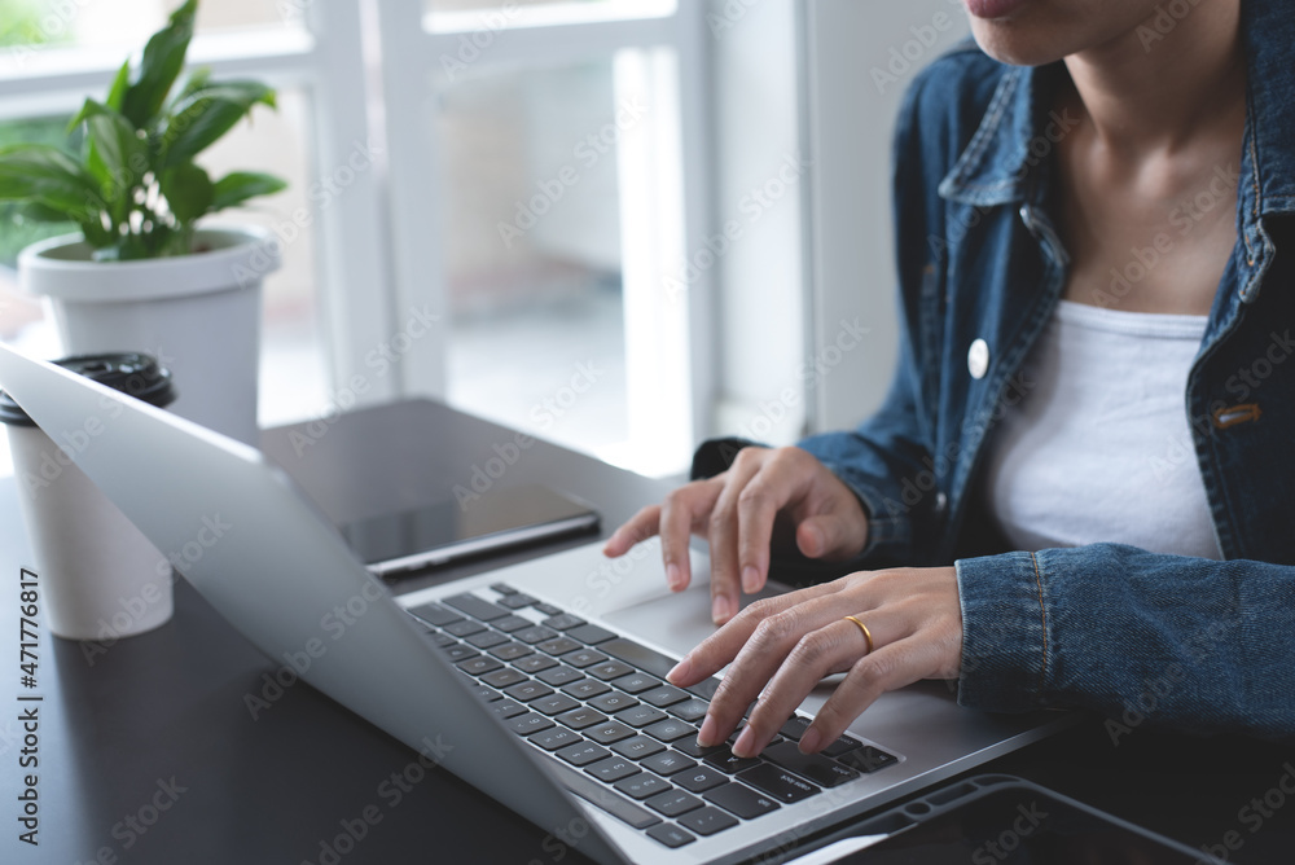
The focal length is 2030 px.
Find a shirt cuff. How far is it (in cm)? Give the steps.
Location: (1004, 633)
Endpoints: (1002, 556), (1006, 711)
Apparent span = sqrt((1006 - 1002)**2 + (711 - 556)**2) = 155 px
Physical span ~ 7.4 cm
Distance from the camera = focal length * physical span / apparent span = 2030 * 7.4 / 155 = 96.9 cm
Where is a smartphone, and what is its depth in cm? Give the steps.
Location: (465, 527)
Endpoints: (351, 548), (592, 509)
Apparent span = sqrt((592 - 351)**2 + (548 - 509)**2) = 244 px
Physical span ~ 15.3 cm
Distance from the camera = focal length * physical span / apparent span = 2030 * 15.3 / 244 = 127.3 cm
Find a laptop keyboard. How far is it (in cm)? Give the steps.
Location: (627, 720)
Endpoints: (409, 611), (817, 794)
Apparent span = sqrt((817 - 409)**2 + (794 - 611)**2) = 447 px
Physical span ~ 21.2 cm
Distance from the camera = focal length * physical span / apparent span = 2030 * 21.2 / 447 = 96.3 cm
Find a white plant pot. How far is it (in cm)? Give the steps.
Location: (168, 316)
Endpoints: (18, 257), (259, 352)
Apparent span = sqrt((259 - 18)**2 + (352 - 257)**2) = 259 px
Physical span ~ 16.7 cm
Distance from the camera = focal length * physical span / apparent span = 2030 * 16.7 / 259 = 130.9 cm
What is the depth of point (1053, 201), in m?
1.348
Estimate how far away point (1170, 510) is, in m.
1.225
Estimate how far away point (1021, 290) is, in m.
1.329
